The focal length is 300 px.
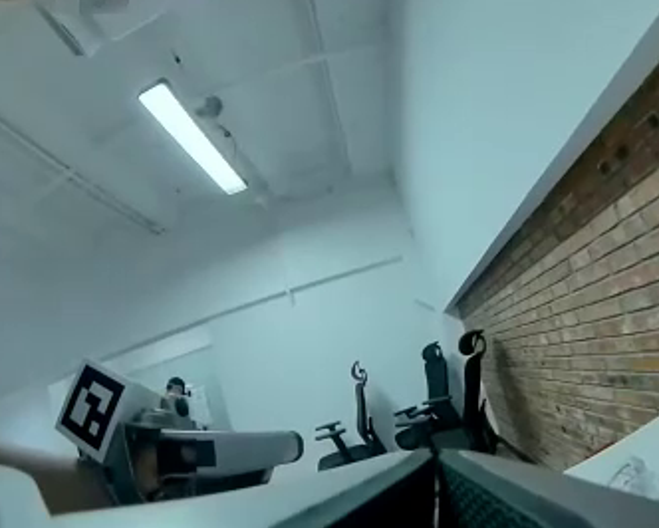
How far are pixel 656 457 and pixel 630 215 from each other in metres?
0.55

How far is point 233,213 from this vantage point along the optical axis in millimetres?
3666

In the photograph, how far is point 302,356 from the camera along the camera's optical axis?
9.796 feet

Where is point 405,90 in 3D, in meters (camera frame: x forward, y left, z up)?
(1.791, -0.421, 1.129)

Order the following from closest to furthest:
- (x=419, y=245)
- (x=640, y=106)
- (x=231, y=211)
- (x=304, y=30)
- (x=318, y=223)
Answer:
(x=640, y=106) < (x=304, y=30) < (x=419, y=245) < (x=318, y=223) < (x=231, y=211)

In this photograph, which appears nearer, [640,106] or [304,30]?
[640,106]

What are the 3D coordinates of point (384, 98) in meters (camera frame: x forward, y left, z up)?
(2.343, -0.372, 1.368)

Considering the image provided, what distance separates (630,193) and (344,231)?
283.3 centimetres

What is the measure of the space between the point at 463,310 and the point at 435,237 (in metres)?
0.78

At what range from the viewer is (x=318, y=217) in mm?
3370

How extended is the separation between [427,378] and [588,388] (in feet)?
6.04

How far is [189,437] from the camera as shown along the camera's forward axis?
21.0 centimetres

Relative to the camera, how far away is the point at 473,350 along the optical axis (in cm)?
164.1

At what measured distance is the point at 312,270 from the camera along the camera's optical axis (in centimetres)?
320.8

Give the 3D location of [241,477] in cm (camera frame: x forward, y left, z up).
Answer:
(22.3, 8.4, -16.9)

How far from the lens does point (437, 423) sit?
2017 mm

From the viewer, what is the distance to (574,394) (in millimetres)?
845

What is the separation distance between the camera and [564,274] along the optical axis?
0.81m

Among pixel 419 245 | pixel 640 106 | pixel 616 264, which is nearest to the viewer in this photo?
pixel 640 106

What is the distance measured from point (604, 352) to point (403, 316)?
7.231 ft

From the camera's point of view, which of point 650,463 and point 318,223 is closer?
point 650,463

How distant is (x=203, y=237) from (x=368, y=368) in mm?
2411
